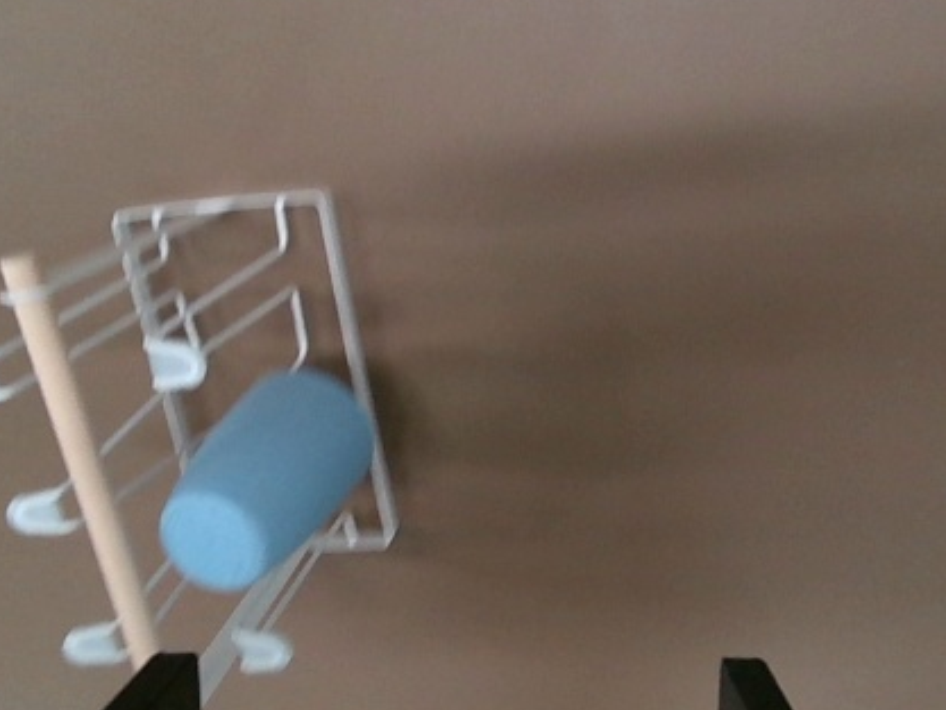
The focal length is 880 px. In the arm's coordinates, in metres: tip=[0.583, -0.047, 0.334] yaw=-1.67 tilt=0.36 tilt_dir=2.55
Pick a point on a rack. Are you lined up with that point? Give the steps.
Rack: at (339, 296)
Where the gripper would land: (605, 211)
Offset right in the picture ~ -0.152 m
Offset up in the picture ~ -0.052 m
Picture right, in the arm's axes = (cos(yaw), sin(yaw)) = (cos(-1.67), sin(-1.67)) = (-0.099, -0.995)
Picture up, in the arm's axes = (-sin(yaw), cos(yaw)) = (0.995, -0.099)
Move = offset right * picture right + offset up * picture up = -0.152 * (-0.099, -0.995) + (-0.052) * (0.995, -0.099) = (-0.037, 0.156) m
Goal = tip + move = (0.583, -0.047) + (-0.037, 0.156) = (0.546, 0.109) m
Length of the move = sqrt((-0.037)**2 + 0.156**2) = 0.160 m
Lined up (within 0.02 m)? 0.160 >= 0.02, so no
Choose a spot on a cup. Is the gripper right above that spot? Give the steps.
Cup: at (266, 479)
Where the gripper would land: (605, 211)
Offset right in the picture ~ -0.151 m
Offset up in the picture ~ -0.102 m
Picture right, in the arm's axes = (cos(yaw), sin(yaw)) = (cos(-1.67), sin(-1.67)) = (-0.099, -0.995)
Picture up, in the arm's axes = (-sin(yaw), cos(yaw)) = (0.995, -0.099)
Move = offset right * picture right + offset up * picture up = -0.151 * (-0.099, -0.995) + (-0.102) * (0.995, -0.099) = (-0.087, 0.160) m
Goal = tip + move = (0.583, -0.047) + (-0.087, 0.160) = (0.496, 0.113) m
Length of the move = sqrt((-0.087)**2 + 0.160**2) = 0.182 m
Lined up (within 0.02 m)? 0.182 >= 0.02, so no
